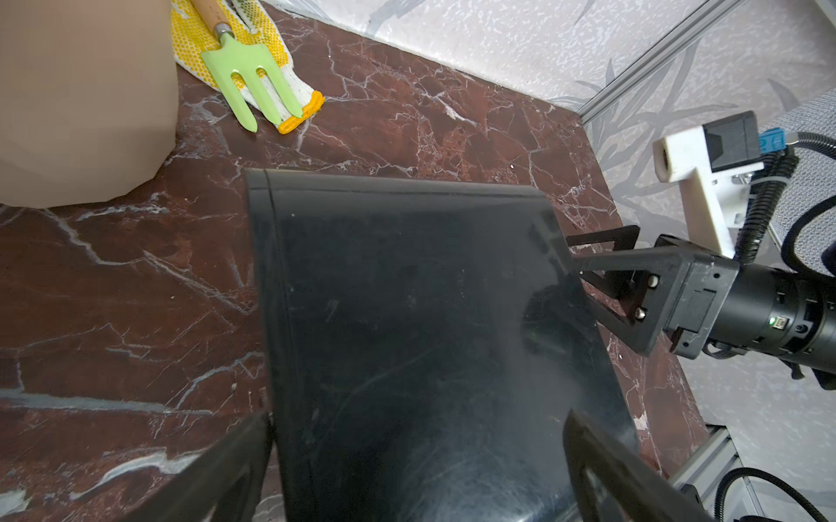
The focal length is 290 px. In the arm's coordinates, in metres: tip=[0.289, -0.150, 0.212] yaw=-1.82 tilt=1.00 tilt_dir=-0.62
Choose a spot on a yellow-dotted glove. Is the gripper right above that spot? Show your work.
Yellow-dotted glove: at (254, 28)
Going straight down, the gripper lands at: (396, 422)
Gap right in the picture ≈ -0.118 m
Gap up in the picture ≈ 0.386 m
Picture right, in the arm's axes = (cos(yaw), sin(yaw)) = (cos(-1.82), sin(-1.82)) = (-0.247, -0.969)
Picture up, in the arm's axes = (-sin(yaw), cos(yaw)) = (0.969, -0.247)
Move = gap right × picture right + gap up × picture up = -0.118 × (-0.247, -0.969) + 0.386 × (0.969, -0.247) = (0.403, 0.019) m
New position = tip + move = (0.289, -0.150) + (0.403, 0.019) = (0.692, -0.131) m
Length of the move = √(0.403² + 0.019²) = 0.403 m
Lined up (within 0.02 m)? 0.403 ≥ 0.02, so no
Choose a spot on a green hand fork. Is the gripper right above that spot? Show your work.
Green hand fork: at (239, 58)
Going straight down, the gripper lands at: (396, 422)
Gap right in the picture ≈ -0.119 m
Gap up in the picture ≈ 0.324 m
Picture right, in the arm's axes = (cos(yaw), sin(yaw)) = (cos(-1.82), sin(-1.82)) = (-0.247, -0.969)
Picture up, in the arm's axes = (-sin(yaw), cos(yaw)) = (0.969, -0.247)
Move = gap right × picture right + gap up × picture up = -0.119 × (-0.247, -0.969) + 0.324 × (0.969, -0.247) = (0.343, 0.035) m
New position = tip + move = (0.289, -0.150) + (0.343, 0.035) = (0.632, -0.115) m
Length of the move = √(0.343² + 0.035²) = 0.345 m
Lined up (within 0.02 m)? 0.345 ≥ 0.02, so no
